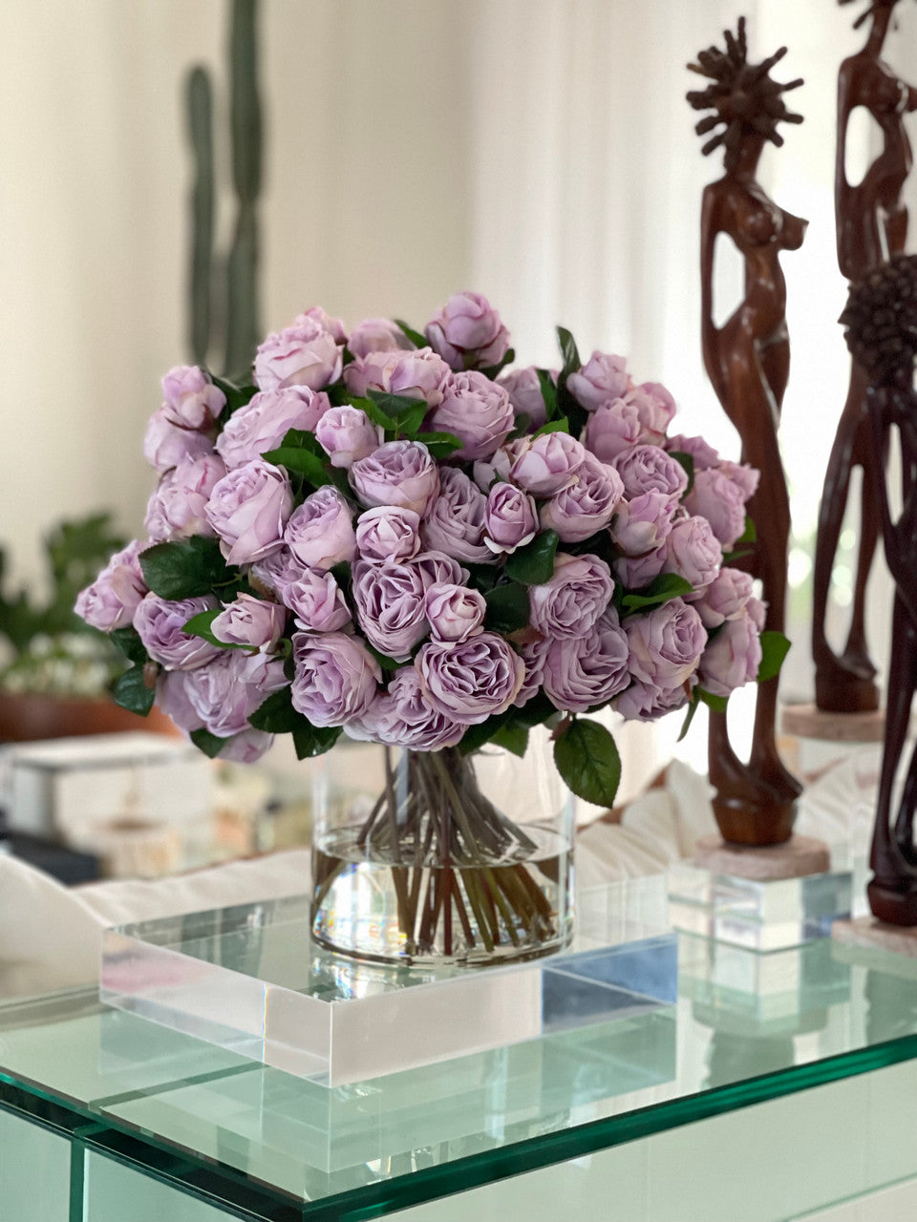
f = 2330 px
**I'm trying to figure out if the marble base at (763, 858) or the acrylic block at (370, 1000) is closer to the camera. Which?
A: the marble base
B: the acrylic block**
B

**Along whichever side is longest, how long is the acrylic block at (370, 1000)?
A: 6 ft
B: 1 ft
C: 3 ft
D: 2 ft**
B

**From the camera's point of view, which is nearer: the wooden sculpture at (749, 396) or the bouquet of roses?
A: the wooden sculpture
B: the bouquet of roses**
B

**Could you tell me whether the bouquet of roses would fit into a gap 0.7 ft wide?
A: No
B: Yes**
A

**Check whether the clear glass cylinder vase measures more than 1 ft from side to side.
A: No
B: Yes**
A

